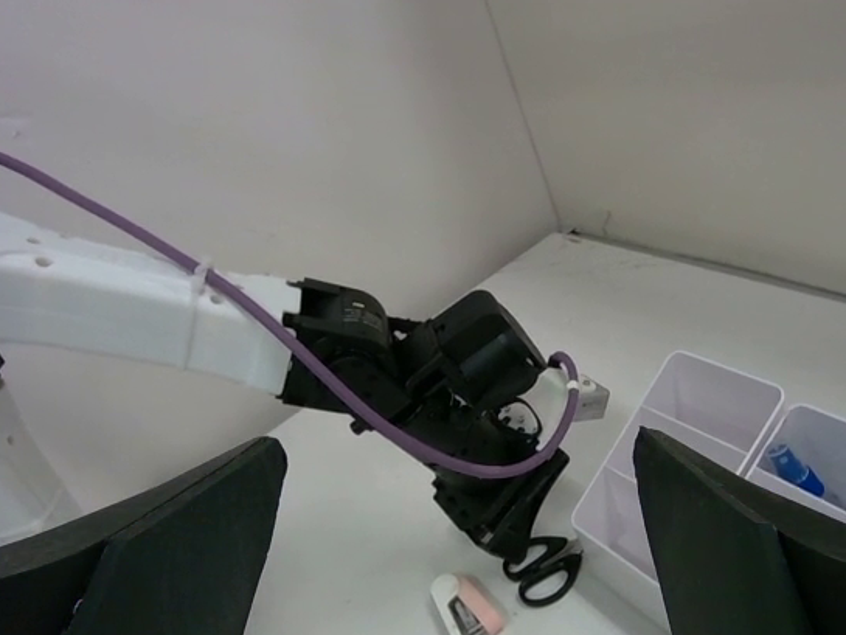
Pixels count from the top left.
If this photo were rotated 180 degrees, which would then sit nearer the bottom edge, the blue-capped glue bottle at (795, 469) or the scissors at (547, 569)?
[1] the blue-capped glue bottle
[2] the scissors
1

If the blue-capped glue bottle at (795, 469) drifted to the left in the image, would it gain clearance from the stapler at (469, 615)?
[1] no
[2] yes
1

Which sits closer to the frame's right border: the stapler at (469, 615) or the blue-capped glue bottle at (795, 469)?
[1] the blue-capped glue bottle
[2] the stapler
1

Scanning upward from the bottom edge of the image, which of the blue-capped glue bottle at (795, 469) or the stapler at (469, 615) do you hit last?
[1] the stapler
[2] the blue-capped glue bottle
2

